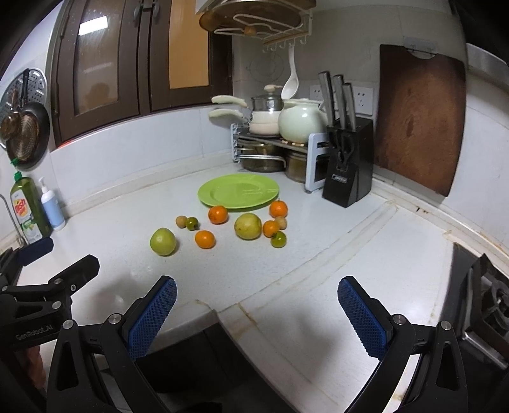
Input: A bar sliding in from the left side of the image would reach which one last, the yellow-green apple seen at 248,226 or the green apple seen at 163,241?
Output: the yellow-green apple
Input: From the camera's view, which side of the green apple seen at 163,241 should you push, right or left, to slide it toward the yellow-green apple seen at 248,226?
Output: left
